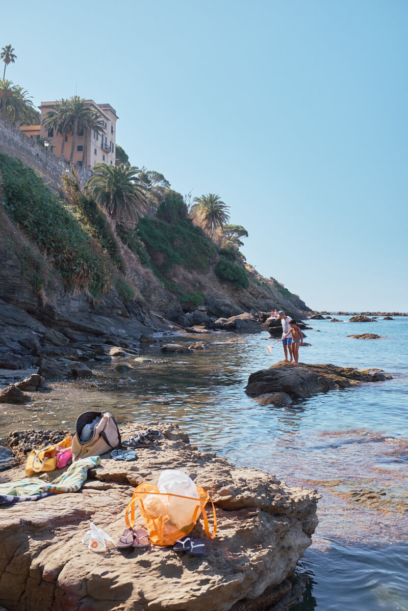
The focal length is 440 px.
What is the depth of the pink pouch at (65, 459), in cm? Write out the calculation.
Edge pixels: (70, 447), (57, 467)
Physical size ≈ 27.2 cm
Size in pixels = √((70 - 57)² + (467 - 447)²) = 24 px
Distance = focal length × physical size / size in pixels = 440 × 27.2 / 24 = 498.7 cm
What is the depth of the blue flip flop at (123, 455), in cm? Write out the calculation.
Edge pixels: (110, 455), (136, 454)
Physical size ≈ 27.5 cm
Size in pixels = √((136 - 110)² + (455 - 454)²) = 26 px
Distance = focal length × physical size / size in pixels = 440 × 27.5 / 26 = 465.4 cm
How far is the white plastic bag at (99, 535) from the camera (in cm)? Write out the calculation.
Edge pixels: (89, 524), (114, 544)
Physical size ≈ 22.1 cm
Size in pixels = √((114 - 89)² + (544 - 524)²) = 32 px
Distance = focal length × physical size / size in pixels = 440 × 22.1 / 32 = 303.9 cm
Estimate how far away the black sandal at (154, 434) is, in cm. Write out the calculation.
Edge pixels: (146, 431), (164, 437)
Physical size ≈ 23.3 cm
Size in pixels = √((164 - 146)² + (437 - 431)²) = 19 px
Distance = focal length × physical size / size in pixels = 440 × 23.3 / 19 = 539.6 cm
